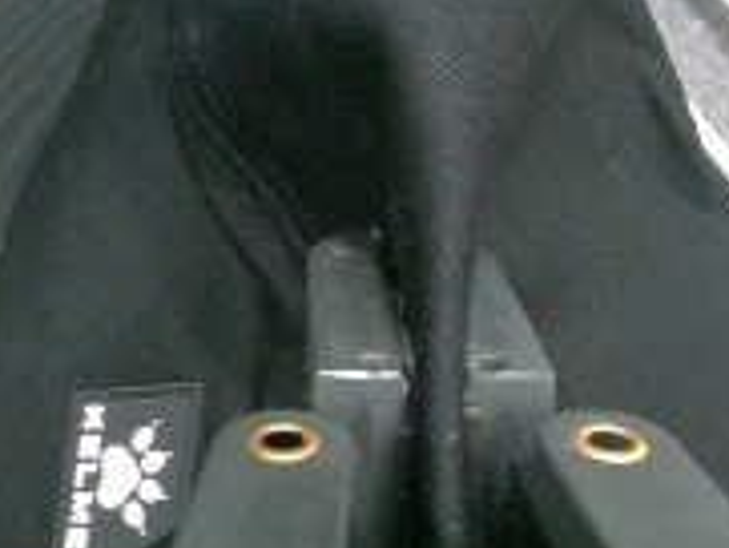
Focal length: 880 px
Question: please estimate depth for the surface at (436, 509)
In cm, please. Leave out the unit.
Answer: 8.1

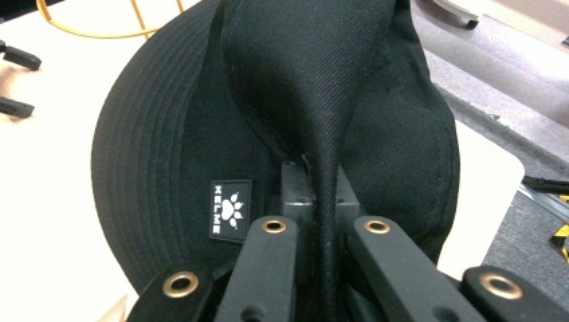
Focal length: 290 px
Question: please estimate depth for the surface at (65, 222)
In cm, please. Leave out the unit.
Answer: 33.8

